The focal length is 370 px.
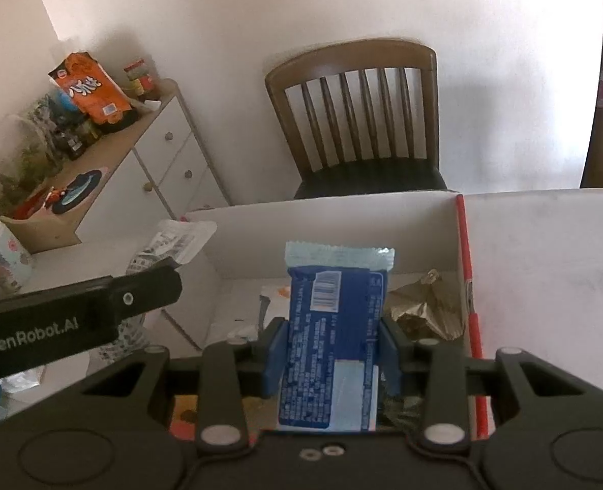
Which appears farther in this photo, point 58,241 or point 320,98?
point 320,98

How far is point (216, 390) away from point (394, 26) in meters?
1.003

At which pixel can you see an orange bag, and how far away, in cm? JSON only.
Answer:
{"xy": [88, 91], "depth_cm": 82.1}

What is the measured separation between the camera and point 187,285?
0.382 m

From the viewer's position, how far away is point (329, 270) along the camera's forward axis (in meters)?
0.149

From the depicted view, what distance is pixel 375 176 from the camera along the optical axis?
104.9 cm

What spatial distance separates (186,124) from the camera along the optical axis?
1070 mm

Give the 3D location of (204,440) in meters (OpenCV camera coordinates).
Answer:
(-0.017, 0.033, 0.056)

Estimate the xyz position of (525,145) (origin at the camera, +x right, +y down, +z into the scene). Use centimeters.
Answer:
(71.9, -32.3, 103.7)

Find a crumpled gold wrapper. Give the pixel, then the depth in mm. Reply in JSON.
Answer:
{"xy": [423, 306], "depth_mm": 297}

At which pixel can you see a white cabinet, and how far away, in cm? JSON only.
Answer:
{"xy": [159, 164], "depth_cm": 93.3}

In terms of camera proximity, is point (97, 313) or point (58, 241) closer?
point (97, 313)

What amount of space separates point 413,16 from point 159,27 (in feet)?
2.271

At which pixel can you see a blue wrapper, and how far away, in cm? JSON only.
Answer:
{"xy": [333, 338], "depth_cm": 13.6}

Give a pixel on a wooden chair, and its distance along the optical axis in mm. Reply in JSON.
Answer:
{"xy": [357, 114], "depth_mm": 1025}

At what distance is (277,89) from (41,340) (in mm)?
956

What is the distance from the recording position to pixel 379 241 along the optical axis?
1.170ft

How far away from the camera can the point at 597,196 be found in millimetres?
374

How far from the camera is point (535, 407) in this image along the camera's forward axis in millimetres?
57

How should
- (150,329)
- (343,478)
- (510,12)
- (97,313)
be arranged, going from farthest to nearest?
(510,12) → (150,329) → (97,313) → (343,478)

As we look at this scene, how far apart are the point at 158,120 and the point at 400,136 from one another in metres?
0.678

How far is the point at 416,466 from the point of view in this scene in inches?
1.93
